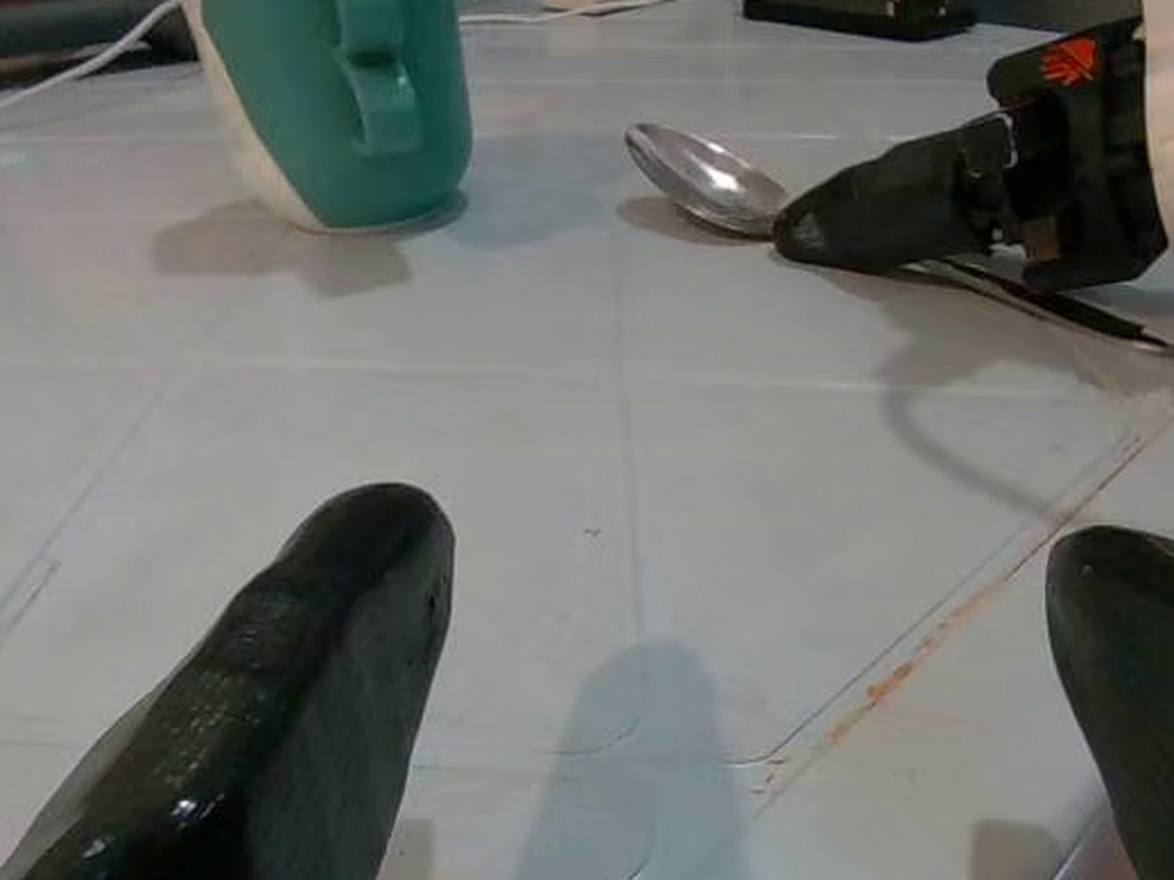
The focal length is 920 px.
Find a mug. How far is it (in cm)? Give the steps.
Pixel: (335, 84)
Endpoints: (216, 90), (467, 90)
Size in pixels = 467 - 216 = 251 px
Actual size ≈ 7.1 cm
Depth = focal length · actual size / size in pixels = 920 · 7.1 / 251 = 26.0 cm
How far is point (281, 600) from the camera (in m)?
0.07
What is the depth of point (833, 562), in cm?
16.8
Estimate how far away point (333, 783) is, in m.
0.07
